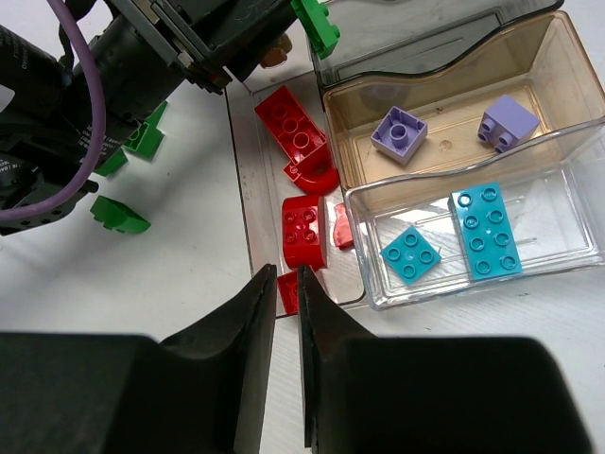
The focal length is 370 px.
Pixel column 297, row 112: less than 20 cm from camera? No.
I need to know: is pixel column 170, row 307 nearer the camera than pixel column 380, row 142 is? No.
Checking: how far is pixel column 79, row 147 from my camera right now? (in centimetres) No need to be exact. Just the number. 27
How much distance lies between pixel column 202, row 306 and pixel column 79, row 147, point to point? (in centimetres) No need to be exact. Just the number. 16
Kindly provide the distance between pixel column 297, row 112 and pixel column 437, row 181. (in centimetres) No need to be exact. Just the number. 12
